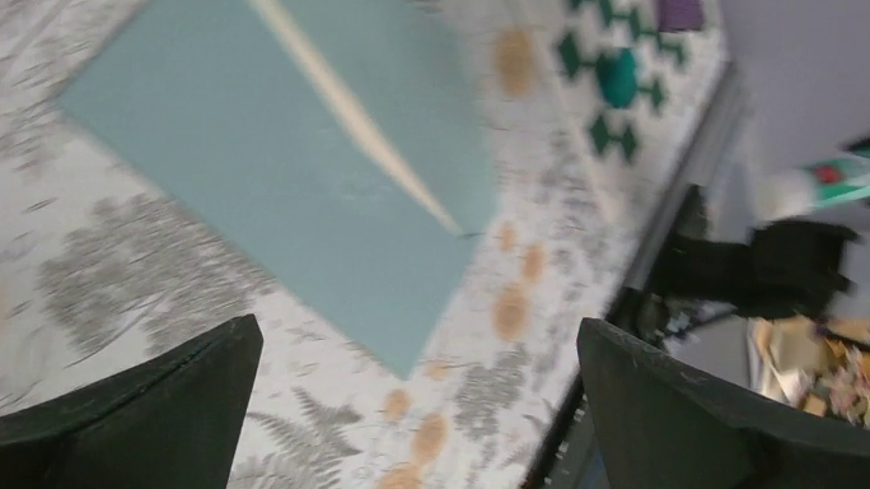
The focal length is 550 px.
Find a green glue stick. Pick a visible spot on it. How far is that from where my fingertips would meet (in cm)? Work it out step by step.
Where the fingertips would meet: pixel (414, 331), depth ≈ 14.9 cm
Green glue stick: pixel (799, 191), depth ≈ 21.4 cm
Ahead = object depth - fingertip depth = 21.4 - 14.9 = 6.5 cm
Right of the fingertips ≈ 15.1 cm
Down from the fingertips ≈ -4.6 cm
Total distance = √(ahead² + right² + down²) = √(6.5² + 15.1² + (-4.6)²) = 17.1 cm
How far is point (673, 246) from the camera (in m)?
0.560
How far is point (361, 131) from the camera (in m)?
0.286
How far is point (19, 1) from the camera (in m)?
0.182
